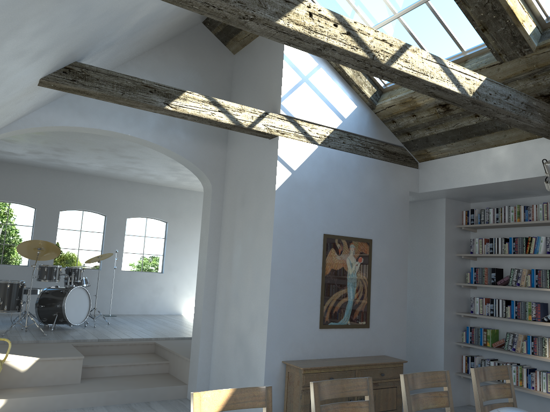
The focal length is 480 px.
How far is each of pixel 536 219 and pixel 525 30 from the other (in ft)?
8.57

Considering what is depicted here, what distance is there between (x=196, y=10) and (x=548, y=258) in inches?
204

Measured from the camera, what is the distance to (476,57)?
481 centimetres

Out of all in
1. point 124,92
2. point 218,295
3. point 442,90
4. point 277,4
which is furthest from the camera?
point 218,295

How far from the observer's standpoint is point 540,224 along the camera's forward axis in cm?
578

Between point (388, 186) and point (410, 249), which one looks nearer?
point (388, 186)

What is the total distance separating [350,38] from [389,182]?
3102mm

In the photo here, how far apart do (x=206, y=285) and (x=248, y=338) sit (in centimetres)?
105

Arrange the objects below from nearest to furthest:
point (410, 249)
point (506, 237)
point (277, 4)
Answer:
point (277, 4) < point (506, 237) < point (410, 249)

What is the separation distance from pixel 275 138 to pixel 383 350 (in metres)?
2.84

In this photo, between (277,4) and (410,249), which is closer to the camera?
(277,4)

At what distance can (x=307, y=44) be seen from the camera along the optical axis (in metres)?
3.08

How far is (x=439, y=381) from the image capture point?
11.0ft

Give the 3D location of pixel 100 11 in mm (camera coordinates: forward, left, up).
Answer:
(3249, 1193, 1328)

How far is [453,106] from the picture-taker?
5225 millimetres

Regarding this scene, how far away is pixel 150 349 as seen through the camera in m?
7.12

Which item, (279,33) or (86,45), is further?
(86,45)

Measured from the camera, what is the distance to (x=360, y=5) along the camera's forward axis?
511cm

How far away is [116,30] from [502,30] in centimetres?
334

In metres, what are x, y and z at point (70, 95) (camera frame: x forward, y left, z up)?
(5.27, 2.26, 1.23)

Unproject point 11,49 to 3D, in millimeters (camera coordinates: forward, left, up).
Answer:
(2892, 1603, 954)

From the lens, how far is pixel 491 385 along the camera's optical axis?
3656 mm

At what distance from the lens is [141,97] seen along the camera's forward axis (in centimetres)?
440
